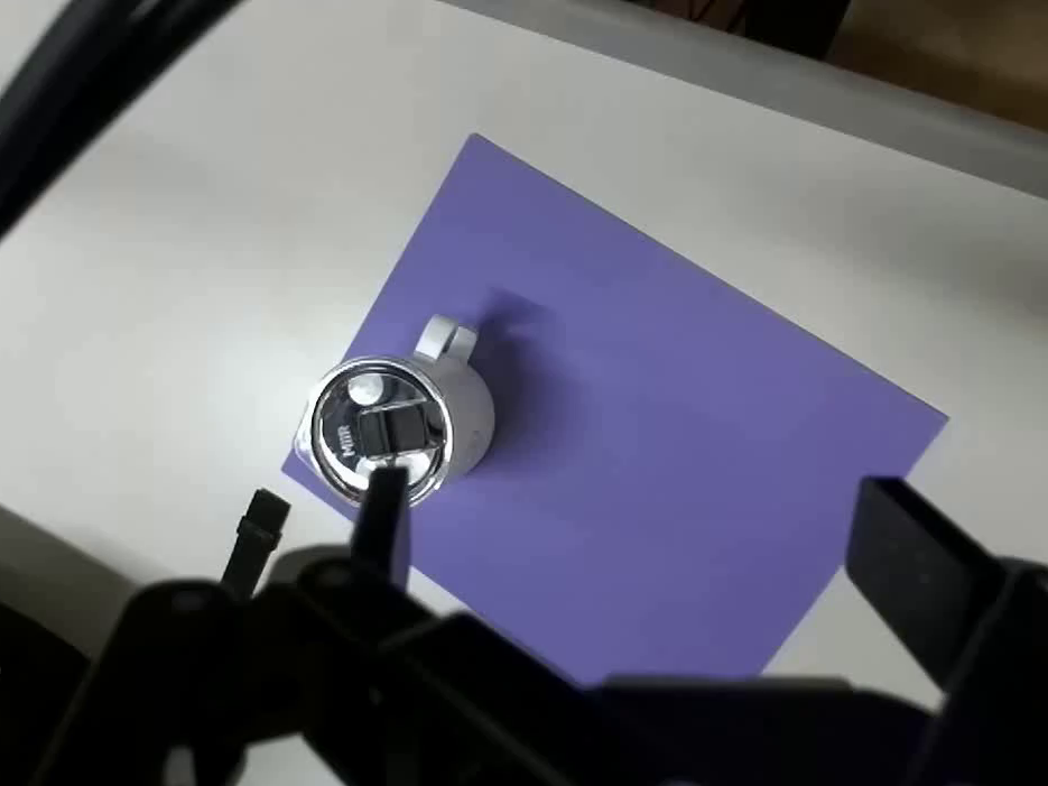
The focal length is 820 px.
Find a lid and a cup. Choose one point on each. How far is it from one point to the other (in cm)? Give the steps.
Lid: at (354, 423), depth ≈ 44.5 cm
Cup: at (473, 419), depth ≈ 46.8 cm
Offset across the image ≈ 6.4 cm
Depth offset = 46.8 - 44.5 = 2.3 cm
Straight-line distance = sqrt(offset across the image^2 + depth offset^2) = sqrt(6.4^2 + 2.3^2) = 6.8 cm
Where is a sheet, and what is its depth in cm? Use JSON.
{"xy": [656, 382], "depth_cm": 50.1}
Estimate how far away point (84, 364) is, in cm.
60.5
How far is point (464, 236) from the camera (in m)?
0.523
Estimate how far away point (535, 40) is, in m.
0.501
